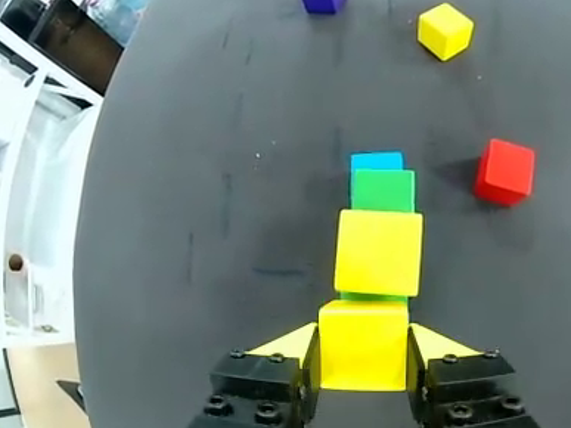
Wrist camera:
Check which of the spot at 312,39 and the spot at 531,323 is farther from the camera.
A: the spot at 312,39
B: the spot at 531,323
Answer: A
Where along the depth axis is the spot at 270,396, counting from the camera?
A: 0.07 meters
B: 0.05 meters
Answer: A
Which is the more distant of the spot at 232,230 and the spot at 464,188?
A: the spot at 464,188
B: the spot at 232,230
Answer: B
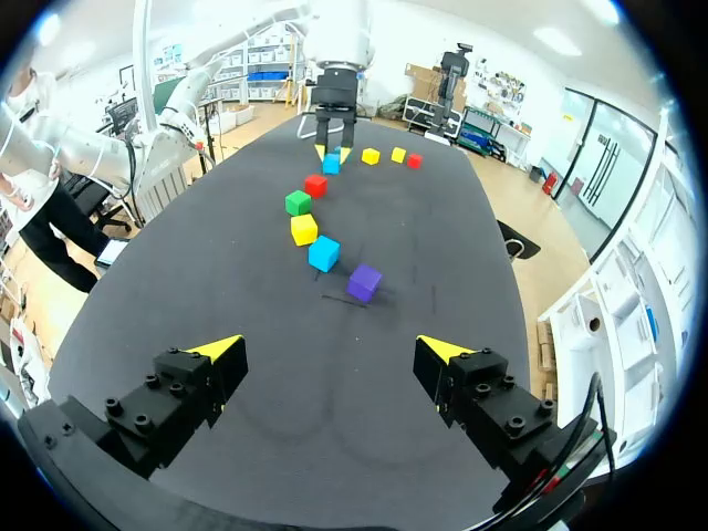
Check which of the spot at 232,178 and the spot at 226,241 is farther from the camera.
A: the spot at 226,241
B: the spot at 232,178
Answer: B
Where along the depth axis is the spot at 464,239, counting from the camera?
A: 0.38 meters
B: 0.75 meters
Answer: A
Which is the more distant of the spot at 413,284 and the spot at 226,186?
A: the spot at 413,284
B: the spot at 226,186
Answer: B
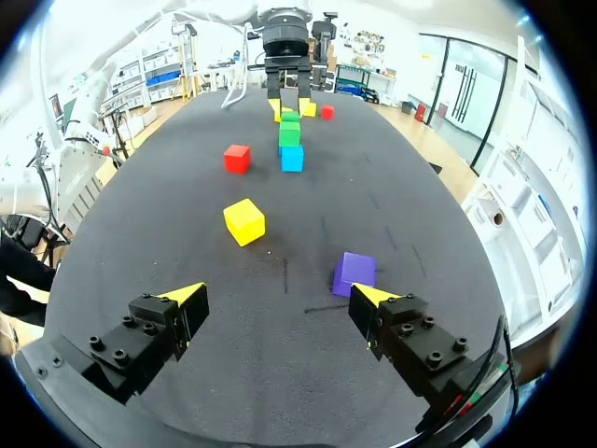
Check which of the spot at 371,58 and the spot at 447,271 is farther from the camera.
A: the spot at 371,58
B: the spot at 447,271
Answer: A
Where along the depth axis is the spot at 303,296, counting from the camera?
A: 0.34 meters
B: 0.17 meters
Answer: B
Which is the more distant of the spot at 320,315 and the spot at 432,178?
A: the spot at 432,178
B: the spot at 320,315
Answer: A
